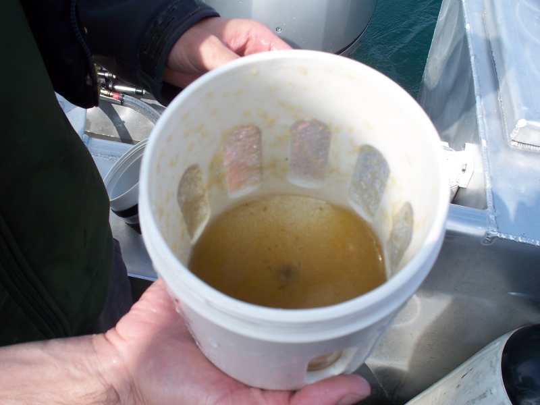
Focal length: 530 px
Does the bucket rim @ (274, 312) fit in 8.7 centimeters of space side to side? Reply YES or NO.
NO
Can you measure the metal latch @ (458, 167) to the bucket rim @ (274, 312)? Round it.
~26 centimeters
